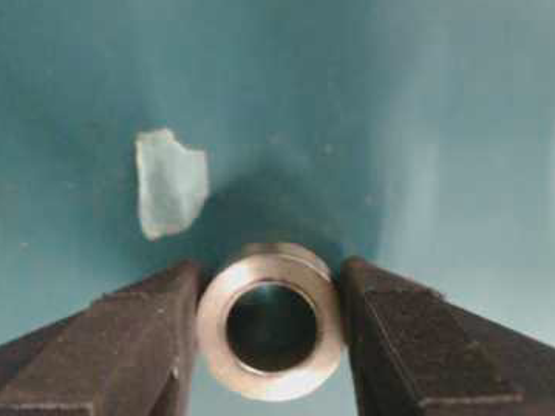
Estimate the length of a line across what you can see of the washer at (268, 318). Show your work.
Real span ≈ 2.8 cm
Opposite edges: (259, 245), (279, 401)
Apparent span = √((279 − 259)² + (401 − 245)²) = 157 px
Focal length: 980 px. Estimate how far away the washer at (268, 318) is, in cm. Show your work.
Distance = focal length × real span / apparent span = 980 × 2.8 / 157 = 17.5 cm
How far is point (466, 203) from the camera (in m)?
0.186
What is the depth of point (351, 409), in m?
0.194
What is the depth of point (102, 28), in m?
0.176
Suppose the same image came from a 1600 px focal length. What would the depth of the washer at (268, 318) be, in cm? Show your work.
Distance = focal length × real span / apparent span = 1600 × 2.8 / 157 = 28.5 cm
